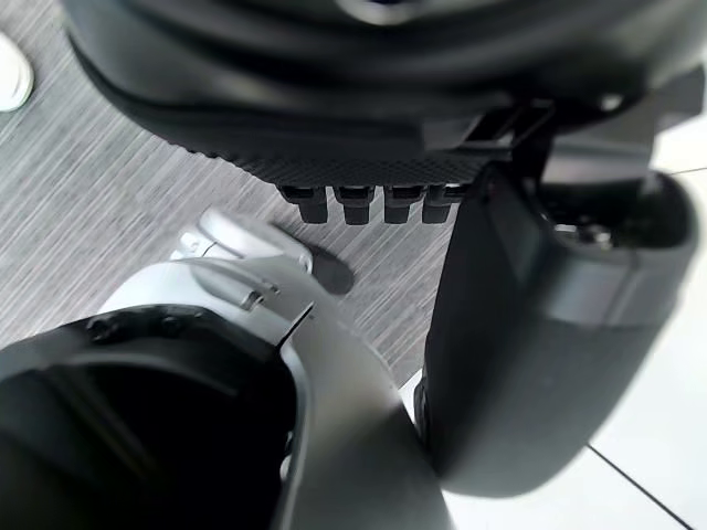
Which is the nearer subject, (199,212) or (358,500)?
(358,500)

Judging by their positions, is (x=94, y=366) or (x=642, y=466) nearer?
(x=94, y=366)

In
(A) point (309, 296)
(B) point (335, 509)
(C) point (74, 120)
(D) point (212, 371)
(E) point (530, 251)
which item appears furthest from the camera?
(C) point (74, 120)

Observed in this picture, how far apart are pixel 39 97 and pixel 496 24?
2.575 ft

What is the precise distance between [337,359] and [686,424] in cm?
32.3

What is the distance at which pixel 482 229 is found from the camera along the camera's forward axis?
0.173ft

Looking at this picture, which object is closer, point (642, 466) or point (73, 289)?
point (642, 466)

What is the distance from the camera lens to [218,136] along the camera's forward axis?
0.06 meters

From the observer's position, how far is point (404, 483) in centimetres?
7.8

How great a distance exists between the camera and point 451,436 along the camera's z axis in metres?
0.07

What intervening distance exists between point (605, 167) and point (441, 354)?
44 millimetres

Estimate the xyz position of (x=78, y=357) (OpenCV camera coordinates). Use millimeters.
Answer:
(-73, 19, 81)

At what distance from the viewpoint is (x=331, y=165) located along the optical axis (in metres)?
0.07

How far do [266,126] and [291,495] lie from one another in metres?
0.07

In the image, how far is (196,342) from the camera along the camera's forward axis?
0.10 metres

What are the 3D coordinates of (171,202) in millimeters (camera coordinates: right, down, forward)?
(-345, -137, 566)

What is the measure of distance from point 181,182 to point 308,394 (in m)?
0.60

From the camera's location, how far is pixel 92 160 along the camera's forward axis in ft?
1.78

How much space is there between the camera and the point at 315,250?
594 mm

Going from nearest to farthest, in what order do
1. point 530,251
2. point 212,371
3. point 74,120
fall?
point 530,251
point 212,371
point 74,120

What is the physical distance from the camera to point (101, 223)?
562mm

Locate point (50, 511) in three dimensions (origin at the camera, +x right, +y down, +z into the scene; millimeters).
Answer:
(-64, 45, 62)
